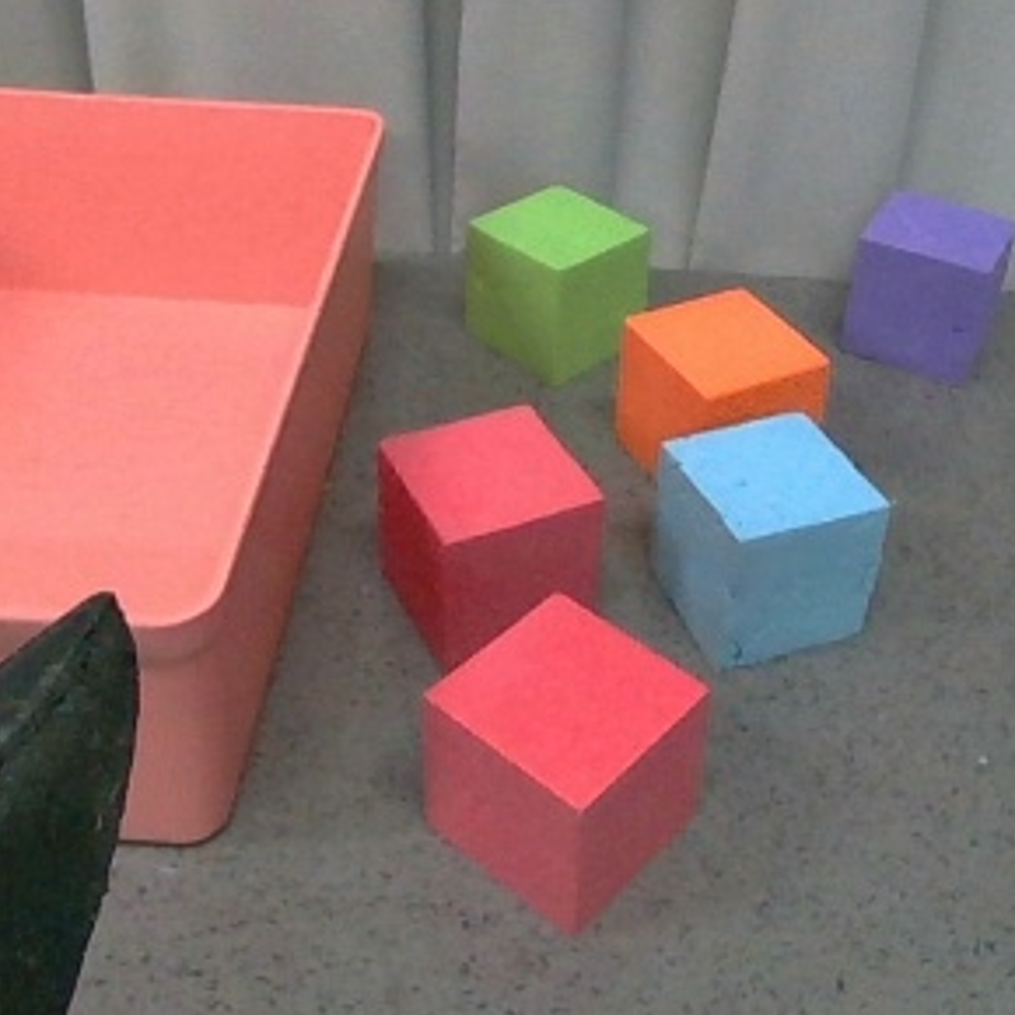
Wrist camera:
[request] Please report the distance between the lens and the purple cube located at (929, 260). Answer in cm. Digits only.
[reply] 63.2
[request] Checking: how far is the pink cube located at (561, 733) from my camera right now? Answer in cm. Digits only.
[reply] 38.6
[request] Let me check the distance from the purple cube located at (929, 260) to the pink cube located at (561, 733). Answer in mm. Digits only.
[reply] 333
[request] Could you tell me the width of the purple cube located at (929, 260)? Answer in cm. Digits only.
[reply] 6.5
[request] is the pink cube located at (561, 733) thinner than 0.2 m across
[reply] Yes.
